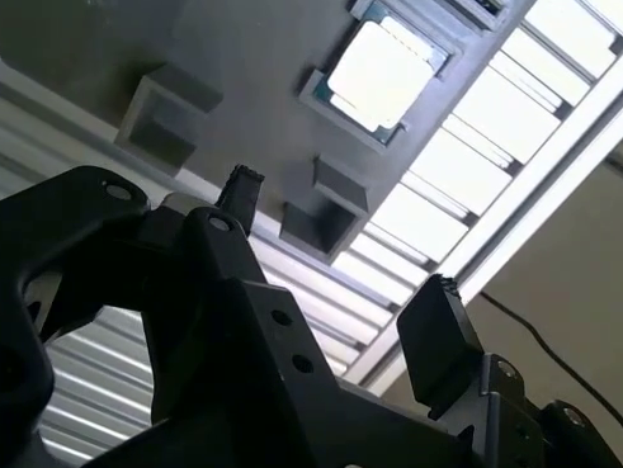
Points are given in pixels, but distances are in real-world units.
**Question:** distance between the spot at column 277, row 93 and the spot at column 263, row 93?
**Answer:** ~0.007 m

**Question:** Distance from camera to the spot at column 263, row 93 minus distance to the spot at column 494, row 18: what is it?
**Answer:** ~0.040 m

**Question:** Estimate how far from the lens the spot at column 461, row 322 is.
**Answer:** ~0.131 m

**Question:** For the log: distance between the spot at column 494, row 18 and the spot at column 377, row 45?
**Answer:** ~0.054 m

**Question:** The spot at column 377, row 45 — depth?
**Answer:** ~0.245 m

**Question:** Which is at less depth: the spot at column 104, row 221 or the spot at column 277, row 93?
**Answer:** the spot at column 104, row 221

